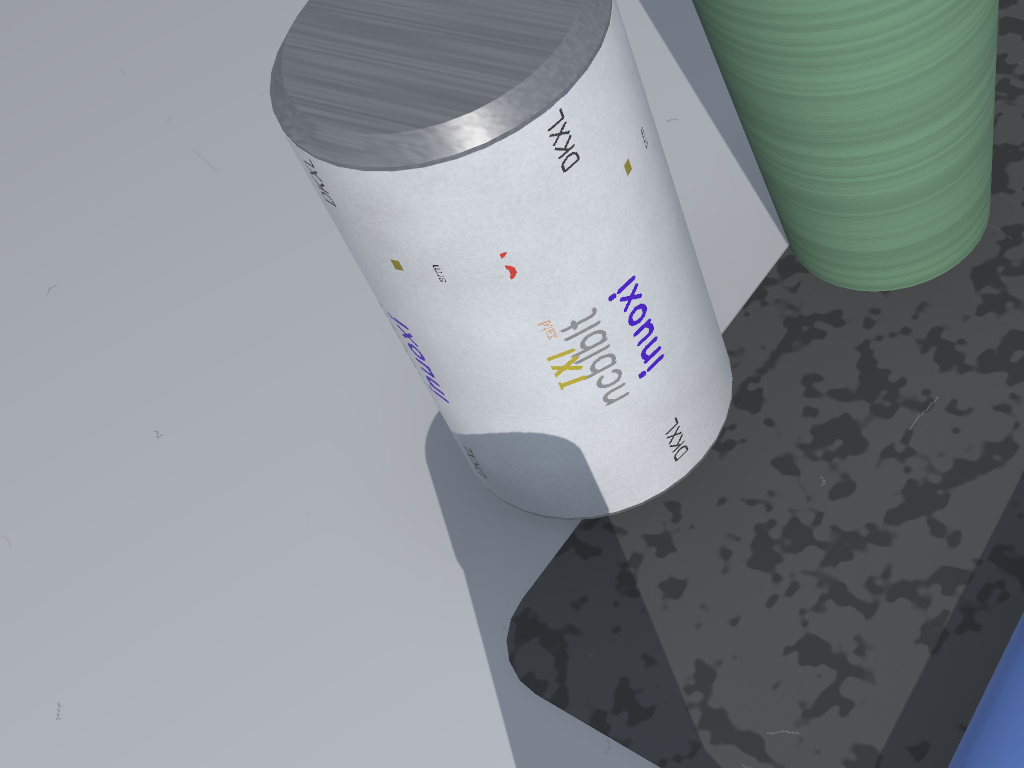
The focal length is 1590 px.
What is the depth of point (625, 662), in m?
0.336
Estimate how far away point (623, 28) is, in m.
0.292
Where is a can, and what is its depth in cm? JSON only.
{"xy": [516, 236], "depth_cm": 28.7}
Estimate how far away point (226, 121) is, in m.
0.493
